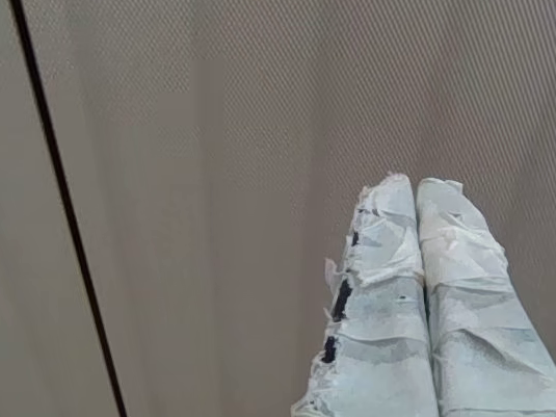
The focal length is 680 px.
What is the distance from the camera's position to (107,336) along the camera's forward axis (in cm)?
37.2

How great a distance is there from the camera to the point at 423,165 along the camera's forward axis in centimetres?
27.6

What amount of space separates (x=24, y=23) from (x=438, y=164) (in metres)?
0.16

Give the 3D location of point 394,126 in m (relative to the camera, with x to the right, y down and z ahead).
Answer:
(0.046, -0.032, 0.266)

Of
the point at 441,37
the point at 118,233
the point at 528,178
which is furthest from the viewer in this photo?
the point at 118,233

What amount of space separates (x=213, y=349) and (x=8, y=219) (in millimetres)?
121

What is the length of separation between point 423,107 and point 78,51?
12.8cm

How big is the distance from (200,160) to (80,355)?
0.539 ft

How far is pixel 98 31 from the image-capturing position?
0.25 meters

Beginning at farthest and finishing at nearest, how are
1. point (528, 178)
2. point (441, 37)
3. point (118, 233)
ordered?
1. point (118, 233)
2. point (528, 178)
3. point (441, 37)

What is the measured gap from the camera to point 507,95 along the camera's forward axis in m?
0.25

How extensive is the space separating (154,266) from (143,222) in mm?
28

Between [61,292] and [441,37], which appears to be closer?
[441,37]

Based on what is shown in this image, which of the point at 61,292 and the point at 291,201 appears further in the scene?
the point at 61,292

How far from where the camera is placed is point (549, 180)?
274mm

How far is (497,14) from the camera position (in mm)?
232

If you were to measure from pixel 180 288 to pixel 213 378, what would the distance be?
76mm

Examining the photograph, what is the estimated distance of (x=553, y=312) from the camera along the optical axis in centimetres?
32.6

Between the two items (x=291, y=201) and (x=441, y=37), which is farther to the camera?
(x=291, y=201)

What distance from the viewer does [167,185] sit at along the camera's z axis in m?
0.30

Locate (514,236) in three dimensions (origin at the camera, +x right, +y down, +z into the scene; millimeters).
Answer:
(107, 12, 296)

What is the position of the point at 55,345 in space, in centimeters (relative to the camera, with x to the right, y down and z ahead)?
(-12.0, 7.5, 38.6)

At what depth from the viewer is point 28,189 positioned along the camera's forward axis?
30.8cm
